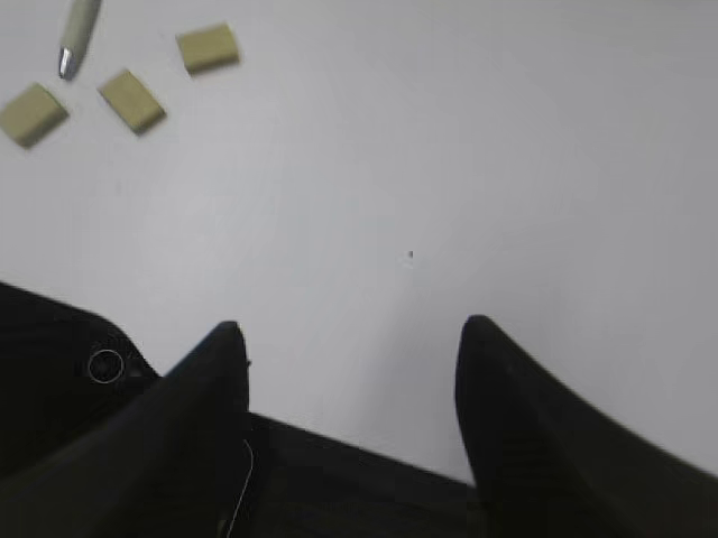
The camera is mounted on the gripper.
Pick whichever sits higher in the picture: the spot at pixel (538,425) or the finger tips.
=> the finger tips
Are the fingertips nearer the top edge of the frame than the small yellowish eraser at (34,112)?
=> no
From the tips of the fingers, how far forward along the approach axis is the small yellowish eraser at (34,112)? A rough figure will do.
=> 0.21 m
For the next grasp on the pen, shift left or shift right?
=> left
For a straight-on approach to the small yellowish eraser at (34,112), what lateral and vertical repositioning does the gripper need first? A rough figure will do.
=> 0.17 m to the left; 0.02 m up
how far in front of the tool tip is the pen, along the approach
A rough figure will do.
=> 0.23 m
